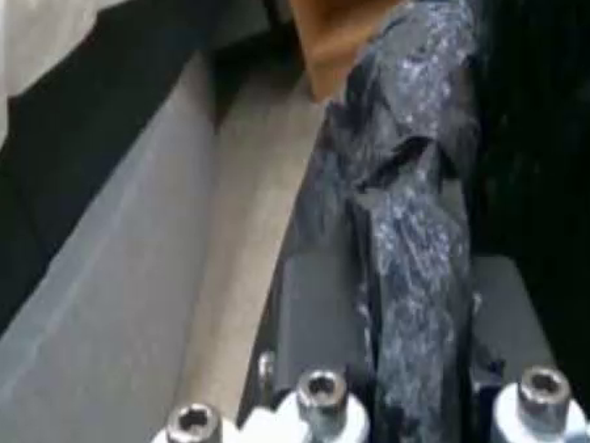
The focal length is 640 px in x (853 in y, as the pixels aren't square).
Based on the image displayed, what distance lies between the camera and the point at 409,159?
0.400 feet

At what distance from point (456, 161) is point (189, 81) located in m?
0.863

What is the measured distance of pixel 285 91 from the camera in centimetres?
135.6

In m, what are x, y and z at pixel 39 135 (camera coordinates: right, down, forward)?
(-0.237, -0.060, 0.613)

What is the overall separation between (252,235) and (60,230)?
0.369 meters

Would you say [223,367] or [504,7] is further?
[223,367]

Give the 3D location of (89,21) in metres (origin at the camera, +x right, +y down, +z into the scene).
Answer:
(-0.202, -0.148, 0.650)

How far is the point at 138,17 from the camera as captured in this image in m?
0.827

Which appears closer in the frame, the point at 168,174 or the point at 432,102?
the point at 432,102

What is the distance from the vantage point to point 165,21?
2.955 feet

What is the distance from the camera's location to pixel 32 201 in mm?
592

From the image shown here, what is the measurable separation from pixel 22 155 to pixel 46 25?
90mm

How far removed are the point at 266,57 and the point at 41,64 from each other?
3.393 feet

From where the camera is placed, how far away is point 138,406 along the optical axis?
25.51 inches

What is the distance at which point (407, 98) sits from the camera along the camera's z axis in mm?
130

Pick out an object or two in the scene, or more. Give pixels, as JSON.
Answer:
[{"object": "bag", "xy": [420, 271]}]

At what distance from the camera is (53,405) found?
537 mm

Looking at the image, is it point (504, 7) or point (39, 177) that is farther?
point (39, 177)
